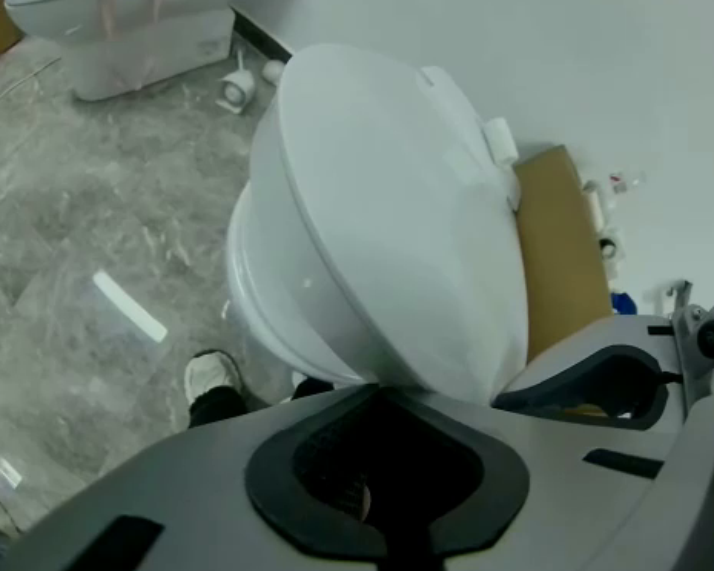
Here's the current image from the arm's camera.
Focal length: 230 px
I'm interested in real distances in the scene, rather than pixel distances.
<question>how far is it the spot at [181, 373] to the spot at [218, 207]</question>
<answer>about 0.428 metres</answer>
<question>Quick check: how far is the spot at [200, 211] from the spot at [243, 358]?</question>
<answer>about 0.397 metres</answer>
<question>Say whether the spot at [218, 207] is located less than 0.4 metres from the camera that shot this. Yes or no?</question>
<answer>no</answer>
<question>What distance separates the spot at [215, 395] from the spot at [579, 398]?</question>
<answer>about 0.497 metres</answer>
<question>Say the depth of the spot at [200, 211].</question>
<answer>about 0.543 metres</answer>
<question>I want to know how far the spot at [579, 398] is from the camera.</question>
<answer>about 0.089 metres</answer>
<question>How far from the camera would you say the spot at [243, 358] is?</question>
<answer>about 0.543 metres</answer>
<question>Which sits further from the lens, the spot at [505, 166] or the spot at [215, 395]?</question>
<answer>the spot at [505, 166]</answer>
